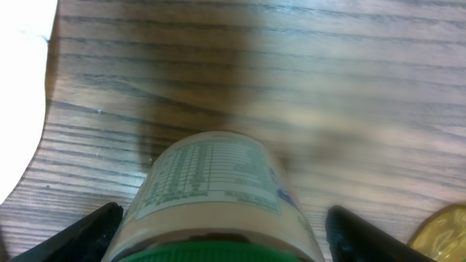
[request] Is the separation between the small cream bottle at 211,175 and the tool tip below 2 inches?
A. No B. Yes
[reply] B.
